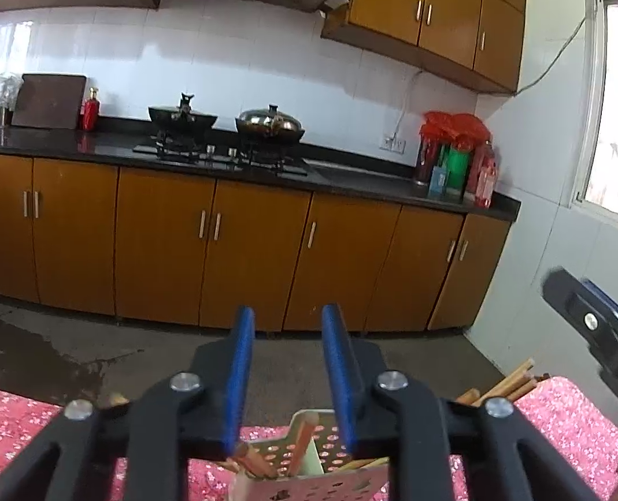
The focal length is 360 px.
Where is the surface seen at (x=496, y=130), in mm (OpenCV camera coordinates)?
(1167, -714, 1876)

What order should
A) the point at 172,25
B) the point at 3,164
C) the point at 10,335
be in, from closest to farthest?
1. the point at 3,164
2. the point at 10,335
3. the point at 172,25

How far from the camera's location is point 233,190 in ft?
4.279

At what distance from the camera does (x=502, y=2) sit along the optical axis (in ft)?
4.732

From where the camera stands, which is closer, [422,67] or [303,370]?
[303,370]

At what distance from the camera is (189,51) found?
152.4 cm

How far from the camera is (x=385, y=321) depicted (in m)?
1.760

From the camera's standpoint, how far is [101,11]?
51.14 inches

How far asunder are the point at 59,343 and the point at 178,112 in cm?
108.0

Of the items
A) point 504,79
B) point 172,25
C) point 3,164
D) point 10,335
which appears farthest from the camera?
point 504,79

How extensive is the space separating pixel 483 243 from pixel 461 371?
0.679 metres

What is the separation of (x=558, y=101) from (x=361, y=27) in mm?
1113

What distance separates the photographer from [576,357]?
1246mm

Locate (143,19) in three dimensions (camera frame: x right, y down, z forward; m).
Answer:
(-0.839, -1.177, 1.389)

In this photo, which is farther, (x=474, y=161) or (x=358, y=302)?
(x=474, y=161)

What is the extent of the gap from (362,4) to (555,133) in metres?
1.173

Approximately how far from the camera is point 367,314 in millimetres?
1708

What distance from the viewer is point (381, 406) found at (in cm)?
8.4

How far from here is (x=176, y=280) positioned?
1.386m

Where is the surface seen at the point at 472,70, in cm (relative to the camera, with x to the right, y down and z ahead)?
(88.7, -93.9, 156.7)

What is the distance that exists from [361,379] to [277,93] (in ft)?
6.087

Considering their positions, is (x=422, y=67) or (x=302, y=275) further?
(x=422, y=67)

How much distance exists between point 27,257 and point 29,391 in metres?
0.586
